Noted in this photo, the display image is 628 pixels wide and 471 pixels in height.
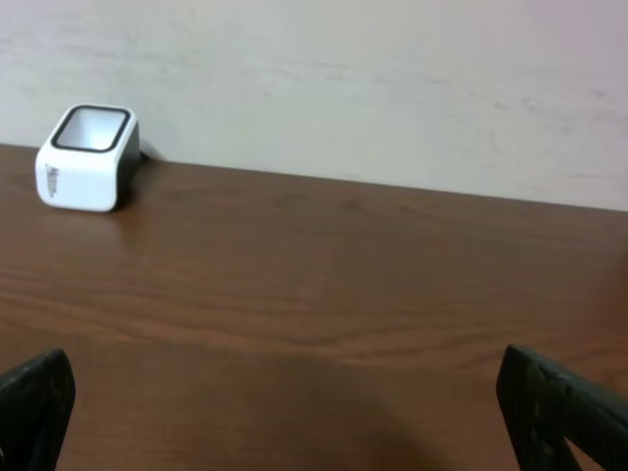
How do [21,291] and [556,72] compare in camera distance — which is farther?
[556,72]

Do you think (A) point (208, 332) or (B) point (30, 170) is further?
(B) point (30, 170)

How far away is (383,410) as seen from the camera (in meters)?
0.286

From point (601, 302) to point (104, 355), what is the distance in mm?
449

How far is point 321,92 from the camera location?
54.1 cm

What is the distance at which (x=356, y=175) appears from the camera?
600 mm

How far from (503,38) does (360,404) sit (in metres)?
0.460

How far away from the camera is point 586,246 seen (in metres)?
0.529

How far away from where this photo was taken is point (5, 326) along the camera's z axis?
29.6 centimetres

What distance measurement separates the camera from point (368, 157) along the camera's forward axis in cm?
58.7

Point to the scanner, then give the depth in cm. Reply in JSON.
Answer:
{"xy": [88, 157], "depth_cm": 41.9}

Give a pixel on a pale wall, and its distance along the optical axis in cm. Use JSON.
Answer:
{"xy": [387, 79], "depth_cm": 53.6}

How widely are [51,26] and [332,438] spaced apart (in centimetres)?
55.3

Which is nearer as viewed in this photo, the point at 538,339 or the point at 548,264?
the point at 538,339

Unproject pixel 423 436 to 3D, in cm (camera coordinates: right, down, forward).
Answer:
(6.8, 12.7, 27.4)

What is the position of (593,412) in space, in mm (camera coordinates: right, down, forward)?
(45, 29, 72)

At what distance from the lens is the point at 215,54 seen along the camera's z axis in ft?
1.682

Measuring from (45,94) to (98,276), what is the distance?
32.3cm

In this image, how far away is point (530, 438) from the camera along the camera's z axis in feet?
0.292
